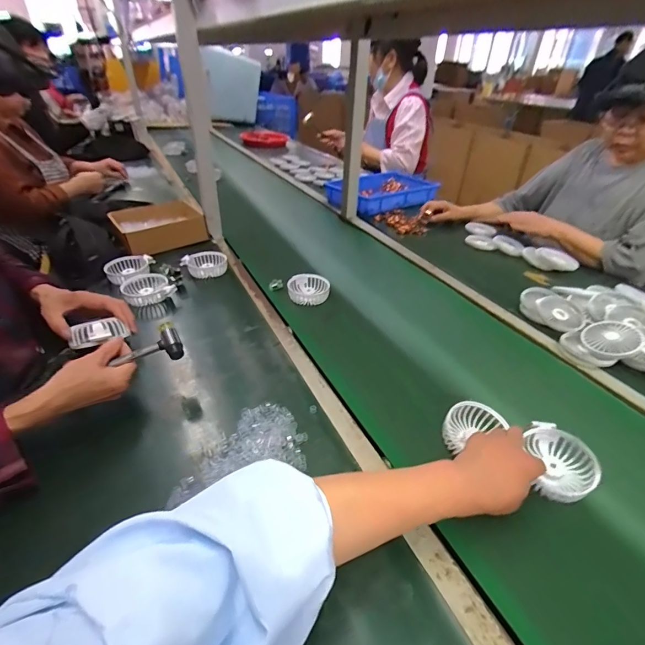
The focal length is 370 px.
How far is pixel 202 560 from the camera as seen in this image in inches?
9.38

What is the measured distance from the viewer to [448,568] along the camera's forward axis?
38.5cm

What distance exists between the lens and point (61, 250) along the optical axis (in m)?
1.002

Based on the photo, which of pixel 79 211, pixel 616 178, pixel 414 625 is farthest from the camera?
pixel 79 211

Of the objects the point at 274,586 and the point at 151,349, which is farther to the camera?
the point at 151,349

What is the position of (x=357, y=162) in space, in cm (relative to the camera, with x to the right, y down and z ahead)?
(10.1, -46.1, 107.1)

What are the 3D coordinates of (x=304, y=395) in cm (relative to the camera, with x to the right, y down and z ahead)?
(-2.8, 11.1, 56.6)

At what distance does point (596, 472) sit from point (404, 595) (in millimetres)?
279

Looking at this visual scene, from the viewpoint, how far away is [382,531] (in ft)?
1.083

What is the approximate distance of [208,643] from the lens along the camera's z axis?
0.756ft

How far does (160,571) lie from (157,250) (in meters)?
0.903

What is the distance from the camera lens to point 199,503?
0.279m

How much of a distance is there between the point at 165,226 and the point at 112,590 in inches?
35.02

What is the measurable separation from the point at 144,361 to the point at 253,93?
248.9cm

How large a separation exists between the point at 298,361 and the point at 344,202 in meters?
0.695

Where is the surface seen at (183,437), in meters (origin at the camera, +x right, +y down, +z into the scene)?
(-0.194, 0.161, 0.518)

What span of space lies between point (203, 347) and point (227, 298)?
16.3cm

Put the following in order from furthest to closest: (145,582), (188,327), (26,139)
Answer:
(26,139) → (188,327) → (145,582)

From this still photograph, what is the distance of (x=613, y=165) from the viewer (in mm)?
991

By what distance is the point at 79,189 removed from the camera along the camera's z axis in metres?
1.402

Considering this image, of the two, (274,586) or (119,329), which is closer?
(274,586)

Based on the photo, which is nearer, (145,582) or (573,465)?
(145,582)

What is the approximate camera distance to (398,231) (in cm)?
111.8
